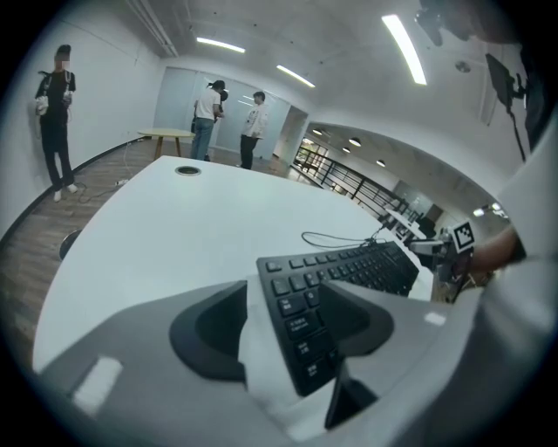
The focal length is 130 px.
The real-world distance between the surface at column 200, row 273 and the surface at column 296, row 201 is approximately 280 mm.
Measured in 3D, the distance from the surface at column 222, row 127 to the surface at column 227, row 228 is 4596 mm.
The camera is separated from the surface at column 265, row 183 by 366 mm.
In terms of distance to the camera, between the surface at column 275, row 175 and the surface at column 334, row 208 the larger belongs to the surface at column 275, row 175.
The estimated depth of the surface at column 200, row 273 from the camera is 113 mm.
